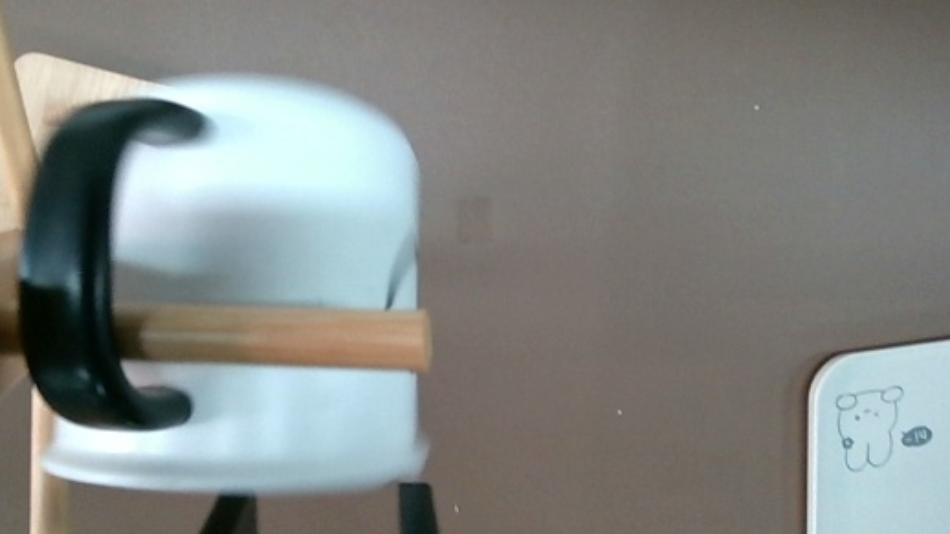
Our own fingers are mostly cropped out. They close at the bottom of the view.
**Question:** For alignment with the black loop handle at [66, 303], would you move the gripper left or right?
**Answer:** Left.

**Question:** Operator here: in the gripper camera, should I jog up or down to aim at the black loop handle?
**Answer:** Up.

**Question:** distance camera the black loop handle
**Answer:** Roughly 108 millimeters.

